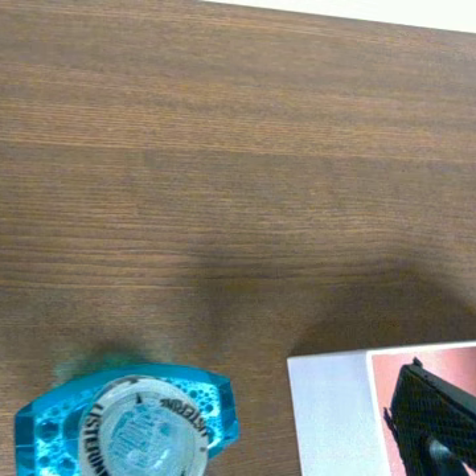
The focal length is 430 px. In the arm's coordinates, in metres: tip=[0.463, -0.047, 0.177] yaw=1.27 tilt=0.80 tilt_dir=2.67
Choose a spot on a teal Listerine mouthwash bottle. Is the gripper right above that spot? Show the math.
Teal Listerine mouthwash bottle: at (124, 426)
Going straight down, the gripper lands at: (176, 390)
Offset right in the picture ≈ -0.012 m
Offset up in the picture ≈ -0.008 m
Picture right, in the arm's axes = (cos(yaw), sin(yaw)) = (cos(1.27), sin(1.27)) = (0.296, 0.955)
Picture up, in the arm's axes = (-sin(yaw), cos(yaw)) = (-0.955, 0.296)
Move = offset right · picture right + offset up · picture up = -0.012 · (0.296, 0.955) + (-0.008) · (-0.955, 0.296) = (0.004, -0.014) m
Goal = tip + move = (0.463, -0.047) + (0.004, -0.014) = (0.467, -0.061) m
Length of the move = √(0.004² + (-0.014)²) = 0.015 m
Lined up (within 0.02 m)? 0.015 < 0.02, so yes
